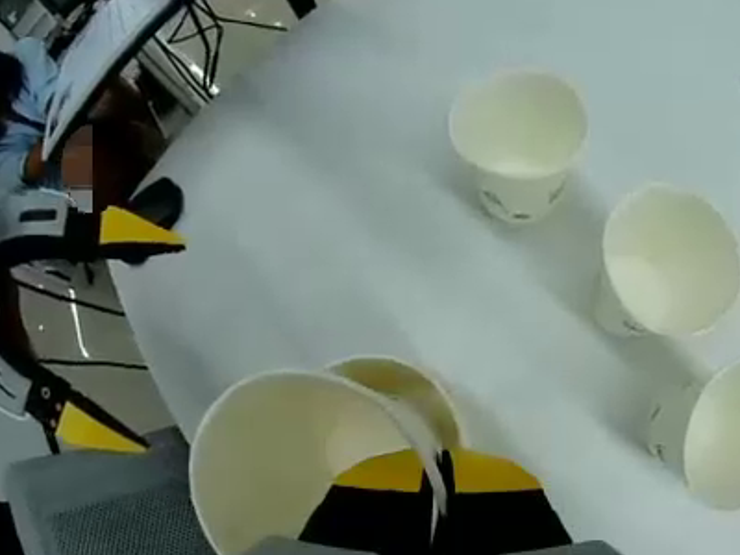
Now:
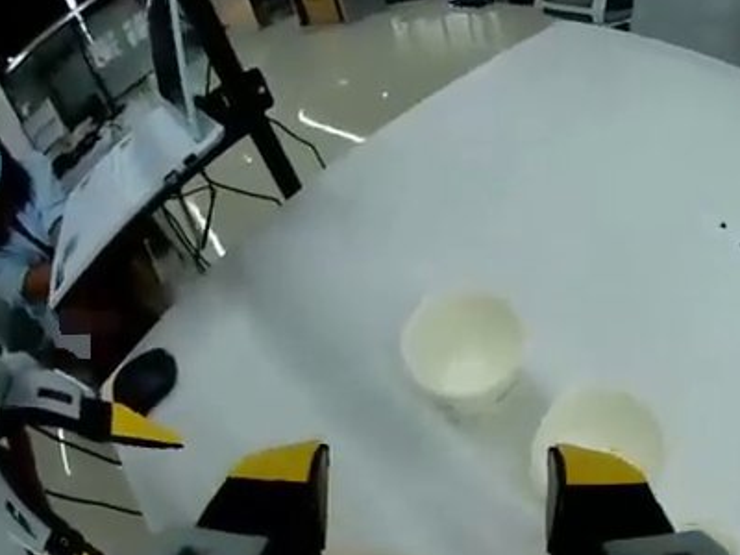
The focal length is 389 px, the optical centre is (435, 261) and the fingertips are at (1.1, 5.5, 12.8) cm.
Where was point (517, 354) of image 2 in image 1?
[575, 150]
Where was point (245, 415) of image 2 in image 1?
[260, 228]
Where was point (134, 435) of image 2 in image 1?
[128, 240]
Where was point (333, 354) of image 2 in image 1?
[357, 157]
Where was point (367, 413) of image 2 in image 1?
[396, 216]
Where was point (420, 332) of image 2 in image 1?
[470, 110]
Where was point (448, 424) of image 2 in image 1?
[490, 229]
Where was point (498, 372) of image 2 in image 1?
[556, 162]
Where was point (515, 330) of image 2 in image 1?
[577, 120]
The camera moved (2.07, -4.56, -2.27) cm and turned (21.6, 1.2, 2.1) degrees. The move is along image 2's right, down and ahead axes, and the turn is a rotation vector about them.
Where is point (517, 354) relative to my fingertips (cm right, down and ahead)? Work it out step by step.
Match in image 1: (575, 150)
Lens distortion: too large to triangulate
Estimated depth ≈ 20.9 cm
Right of the camera ≈ 4.5 cm
Down from the camera ≈ 5.2 cm
Offset = (right, down, depth) − fingertips = (4.5, 5.2, 20.9) − (1.1, 5.5, 12.8) = (3.4, -0.3, 8.1) cm
Between the fingers? no
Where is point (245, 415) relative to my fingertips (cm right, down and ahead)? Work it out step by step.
Match in image 1: (260, 228)
Lens distortion: too large to triangulate
Estimated depth ≈ 29.5 cm
Right of the camera ≈ -16.8 cm
Down from the camera ≈ 13.6 cm
Offset = (right, down, depth) − fingertips = (-16.8, 13.6, 29.5) − (1.1, 5.5, 12.8) = (-17.9, 8.1, 16.7) cm
Between the fingers? no
